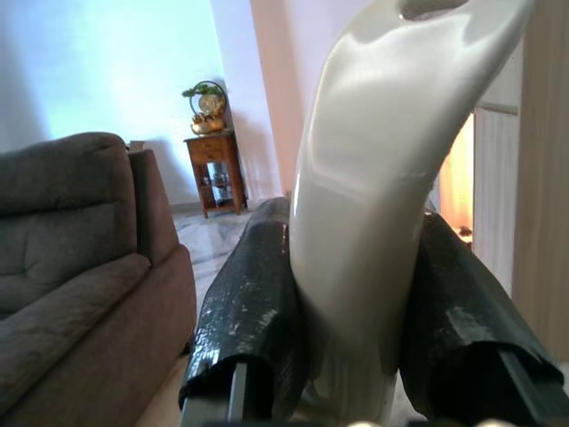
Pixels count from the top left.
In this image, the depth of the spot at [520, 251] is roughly 102.3 cm.
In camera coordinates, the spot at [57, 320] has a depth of 85.5 cm.
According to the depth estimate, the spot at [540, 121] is 89.0 cm from the camera.
